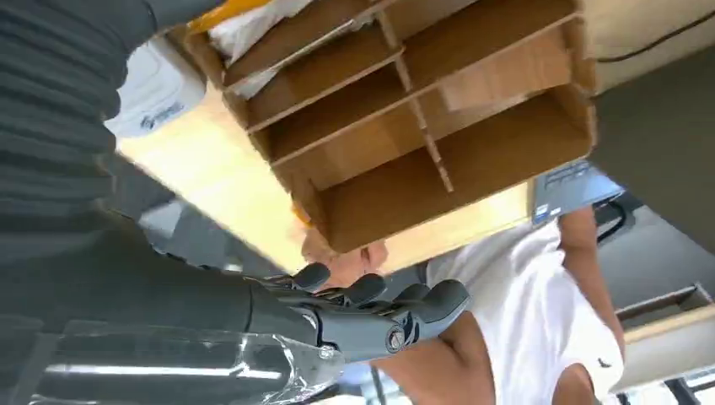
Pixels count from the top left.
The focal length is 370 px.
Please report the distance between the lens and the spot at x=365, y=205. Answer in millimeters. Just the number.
285

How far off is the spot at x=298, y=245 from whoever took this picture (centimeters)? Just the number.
52.6

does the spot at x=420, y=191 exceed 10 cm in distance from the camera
Yes.

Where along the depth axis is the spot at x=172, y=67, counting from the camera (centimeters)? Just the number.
24.6

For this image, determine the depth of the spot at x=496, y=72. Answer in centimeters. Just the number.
23.9

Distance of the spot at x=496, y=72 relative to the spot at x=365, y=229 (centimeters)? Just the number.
14.0

